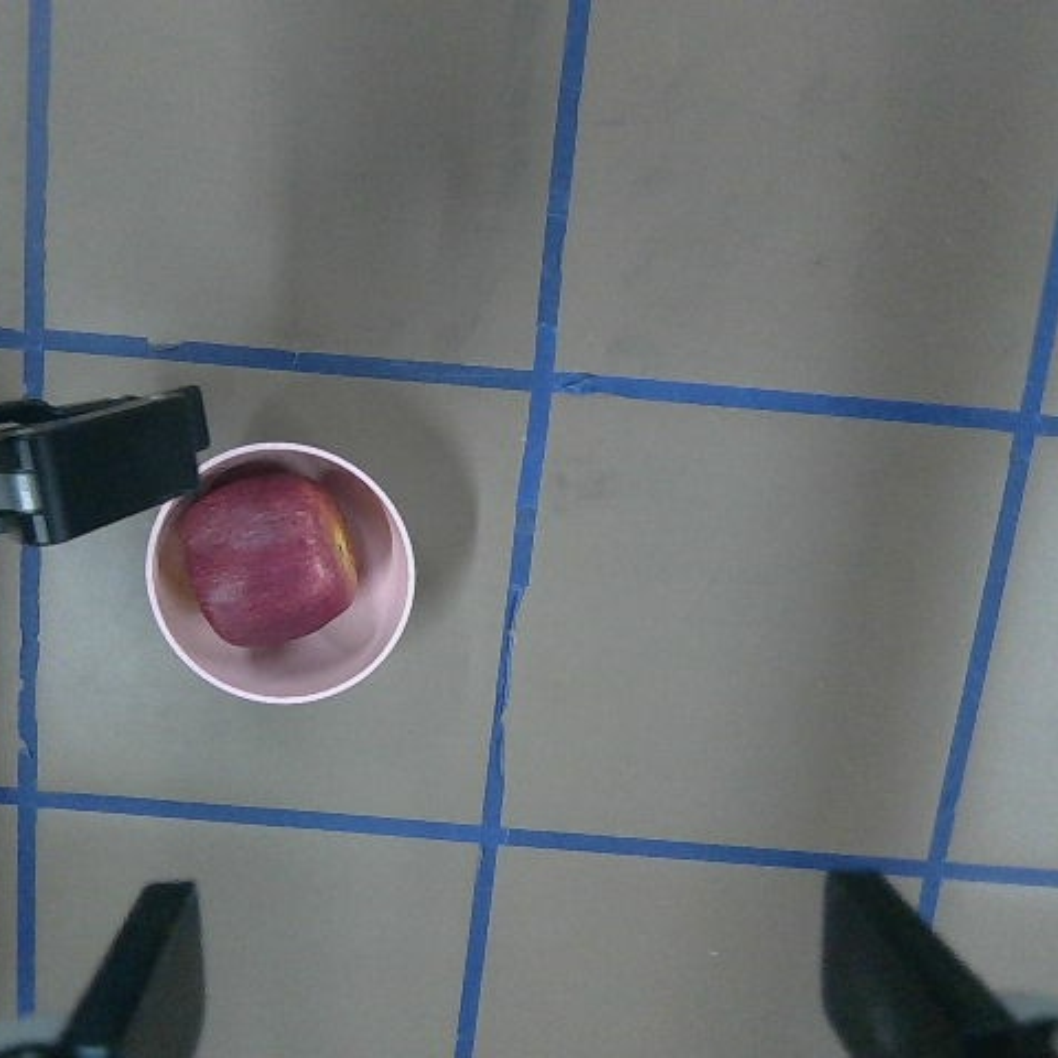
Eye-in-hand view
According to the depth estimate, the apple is 44.6 centimeters from the camera.
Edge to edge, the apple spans 7.2 centimeters.
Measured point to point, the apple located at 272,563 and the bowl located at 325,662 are 6.5 centimeters apart.
